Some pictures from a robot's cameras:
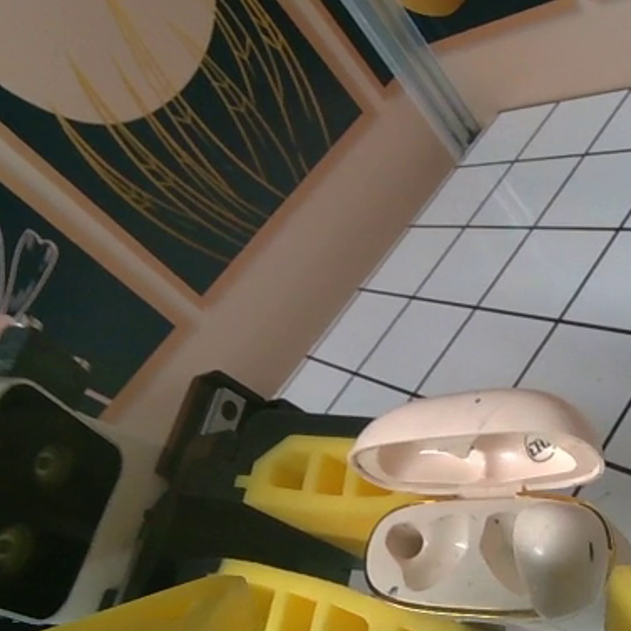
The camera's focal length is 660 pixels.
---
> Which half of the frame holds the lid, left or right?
right
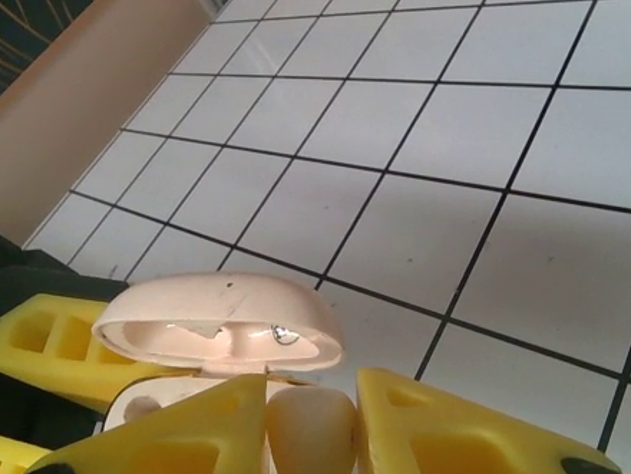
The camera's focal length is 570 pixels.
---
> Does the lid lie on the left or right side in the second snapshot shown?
left
